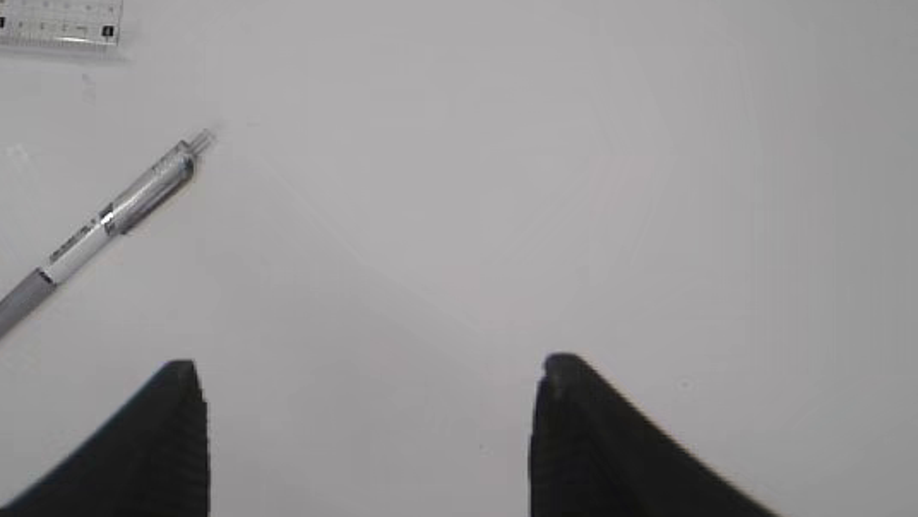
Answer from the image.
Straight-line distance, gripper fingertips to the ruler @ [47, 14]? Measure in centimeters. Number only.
33.1

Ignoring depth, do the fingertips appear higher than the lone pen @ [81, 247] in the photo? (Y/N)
N.

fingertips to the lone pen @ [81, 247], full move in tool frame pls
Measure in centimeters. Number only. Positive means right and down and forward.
-12.1, 9.8, 23.5

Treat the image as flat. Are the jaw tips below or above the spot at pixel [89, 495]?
Above.

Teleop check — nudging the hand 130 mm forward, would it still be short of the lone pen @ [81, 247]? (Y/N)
Y.

